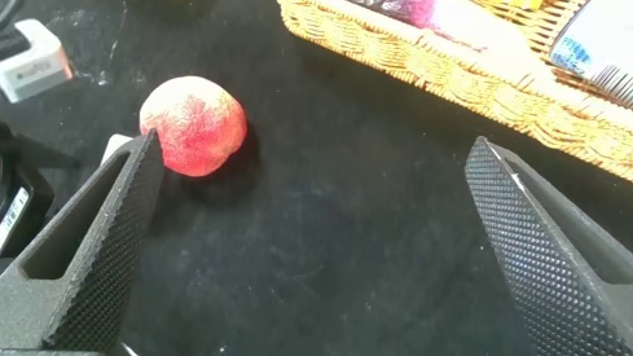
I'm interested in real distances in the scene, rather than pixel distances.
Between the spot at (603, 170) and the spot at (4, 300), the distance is 29cm.
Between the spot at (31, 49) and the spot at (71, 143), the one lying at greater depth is the spot at (71, 143).
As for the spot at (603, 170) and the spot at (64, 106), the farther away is the spot at (64, 106).
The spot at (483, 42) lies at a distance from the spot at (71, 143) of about 34cm.
